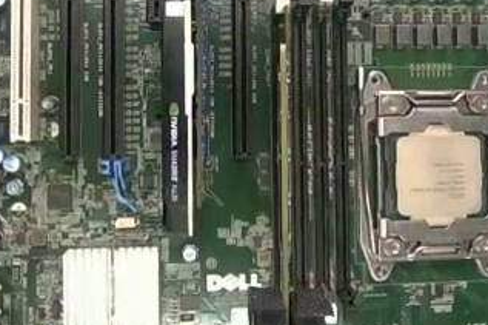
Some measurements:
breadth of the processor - 44 millimetres
